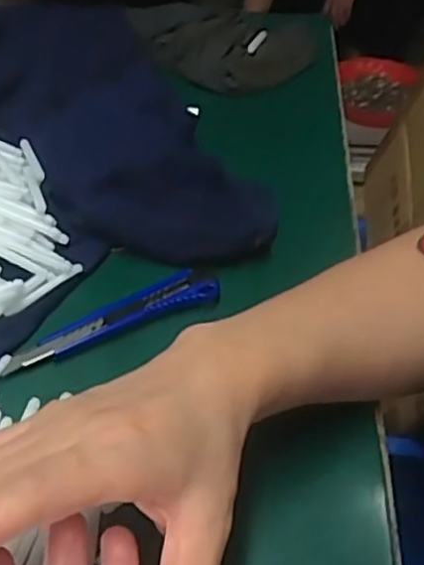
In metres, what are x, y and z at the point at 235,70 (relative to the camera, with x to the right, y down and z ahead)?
(0.016, -0.168, 0.573)

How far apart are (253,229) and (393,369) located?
13.7cm

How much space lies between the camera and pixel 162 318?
40.4cm

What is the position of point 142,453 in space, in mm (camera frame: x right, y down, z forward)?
(-23, 57, 230)

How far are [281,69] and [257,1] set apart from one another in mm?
1279

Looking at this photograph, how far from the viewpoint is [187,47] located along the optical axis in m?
0.590

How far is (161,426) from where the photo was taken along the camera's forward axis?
0.244 m

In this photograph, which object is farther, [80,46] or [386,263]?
[80,46]

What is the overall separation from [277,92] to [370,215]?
24.1 cm

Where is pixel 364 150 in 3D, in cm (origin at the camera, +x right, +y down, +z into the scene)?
(28.0, -24.5, 138.7)

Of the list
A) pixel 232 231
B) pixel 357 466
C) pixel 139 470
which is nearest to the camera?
pixel 139 470

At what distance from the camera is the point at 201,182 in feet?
1.485

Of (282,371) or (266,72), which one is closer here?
(282,371)

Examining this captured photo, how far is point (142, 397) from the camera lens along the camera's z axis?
260 mm

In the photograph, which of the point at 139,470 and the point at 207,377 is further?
the point at 207,377

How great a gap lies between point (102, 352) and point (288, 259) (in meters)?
0.138

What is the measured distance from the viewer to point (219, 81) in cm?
57.2

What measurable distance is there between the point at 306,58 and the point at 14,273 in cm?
34.0

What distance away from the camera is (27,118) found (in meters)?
0.492

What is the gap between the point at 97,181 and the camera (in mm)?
443

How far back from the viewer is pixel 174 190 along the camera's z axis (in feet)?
1.444

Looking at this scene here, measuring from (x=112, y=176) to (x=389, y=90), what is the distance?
1.176 meters

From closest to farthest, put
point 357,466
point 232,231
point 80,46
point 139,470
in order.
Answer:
point 139,470
point 357,466
point 232,231
point 80,46
